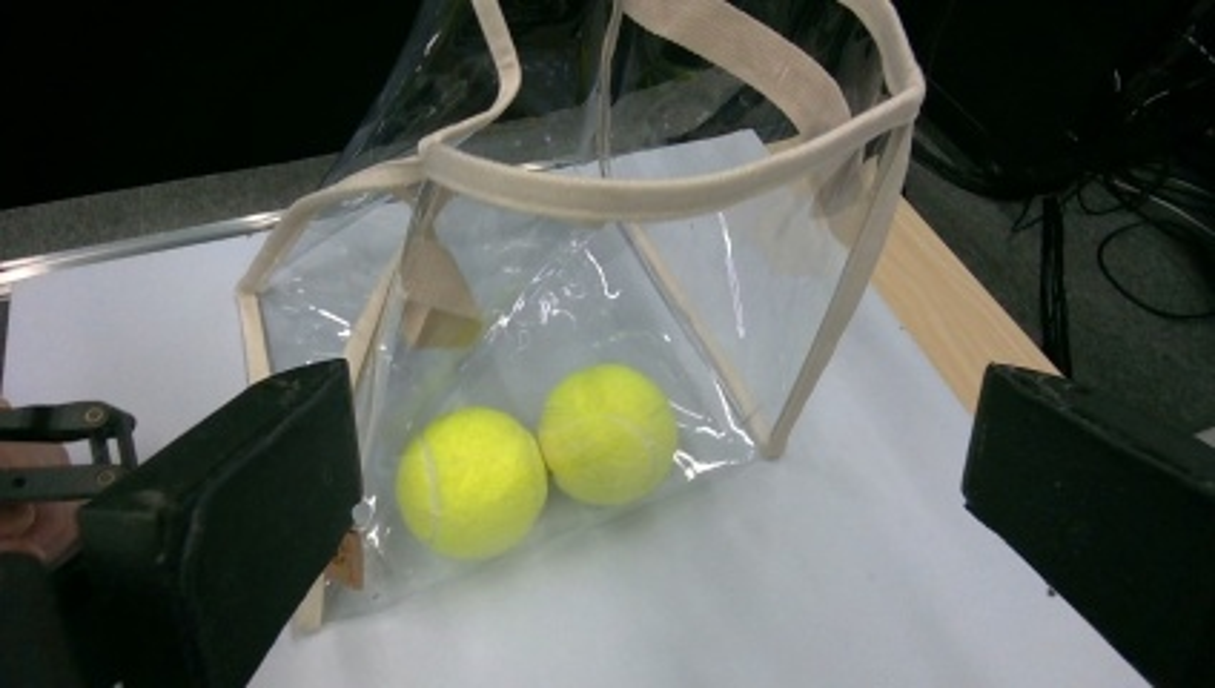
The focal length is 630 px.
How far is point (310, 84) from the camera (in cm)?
115.0
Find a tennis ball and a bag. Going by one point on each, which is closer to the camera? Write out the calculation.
Tennis ball: at (471, 471), depth ≈ 25.5 cm
Bag: at (608, 196), depth ≈ 14.3 cm
Compare the depths: 14.3 < 25.5
Closer to the camera: bag
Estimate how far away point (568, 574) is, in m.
0.30
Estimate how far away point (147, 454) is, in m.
0.31
